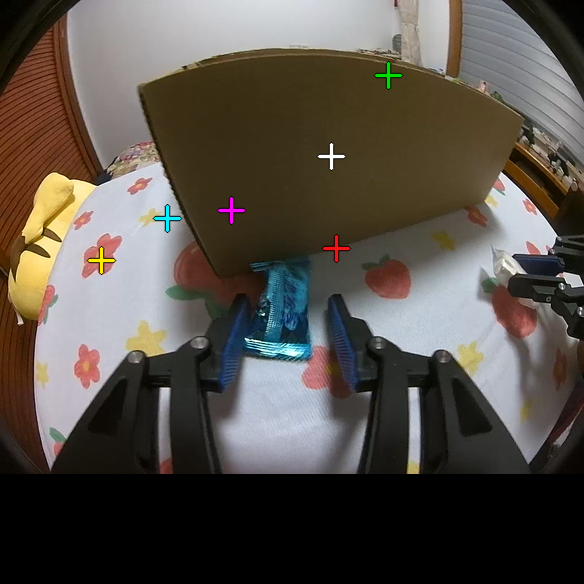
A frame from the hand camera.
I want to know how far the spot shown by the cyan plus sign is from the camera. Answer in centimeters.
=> 18
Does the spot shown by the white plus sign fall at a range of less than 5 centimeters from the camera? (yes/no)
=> No.
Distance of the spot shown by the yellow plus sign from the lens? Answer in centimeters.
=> 15
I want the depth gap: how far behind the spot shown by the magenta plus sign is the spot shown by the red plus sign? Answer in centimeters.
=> 6
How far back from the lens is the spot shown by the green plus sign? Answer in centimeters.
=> 7
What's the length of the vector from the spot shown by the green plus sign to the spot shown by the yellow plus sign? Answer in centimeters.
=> 25
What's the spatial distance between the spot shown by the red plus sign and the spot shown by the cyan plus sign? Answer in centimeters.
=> 15
